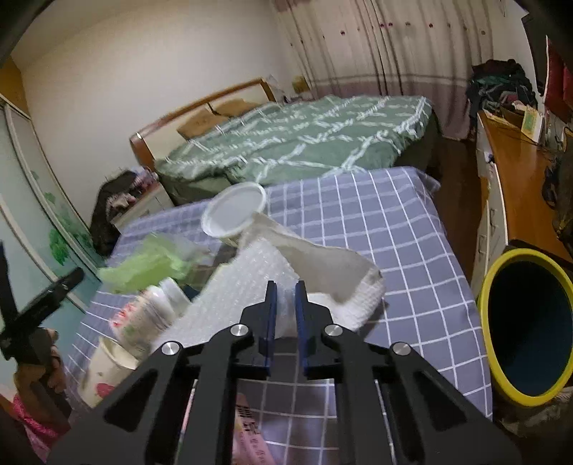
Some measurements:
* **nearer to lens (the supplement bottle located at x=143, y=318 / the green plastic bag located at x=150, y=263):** the supplement bottle
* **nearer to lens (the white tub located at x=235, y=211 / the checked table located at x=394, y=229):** the checked table
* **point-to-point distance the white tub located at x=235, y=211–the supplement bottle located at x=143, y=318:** 0.20 metres
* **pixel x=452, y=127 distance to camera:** 1.82 metres
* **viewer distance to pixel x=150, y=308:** 0.17 metres
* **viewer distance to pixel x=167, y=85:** 1.78 metres
